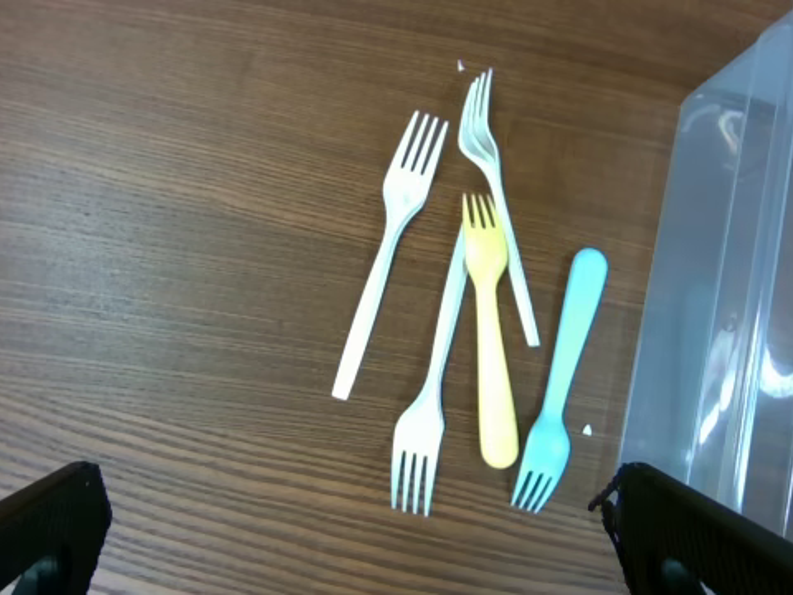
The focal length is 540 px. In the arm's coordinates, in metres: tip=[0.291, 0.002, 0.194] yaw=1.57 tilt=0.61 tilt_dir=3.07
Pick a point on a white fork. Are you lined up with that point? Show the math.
White fork: pixel (408, 179)
Where the gripper would land, going straight down: (340, 413)
Offset right in the image: about 0.038 m
Offset up in the image: about 0.136 m
Image right, in the arm's axes = (cos(yaw), sin(yaw)) = (cos(1.57), sin(1.57)) = (0.001, 1.000)
Image up, in the arm's axes = (-sin(yaw), cos(yaw)) = (-1.000, 0.001)
Move = offset right * image right + offset up * image up = 0.038 * (0.001, 1.000) + 0.136 * (-1.000, 0.001) = (-0.136, 0.038) m
New position = tip + move = (0.291, 0.002) + (-0.136, 0.038) = (0.155, 0.040) m
Length of the move = sqrt((-0.136)^2 + 0.038^2) = 0.141 m
Lined up (within 0.02 m)? 0.141 >= 0.02, so no
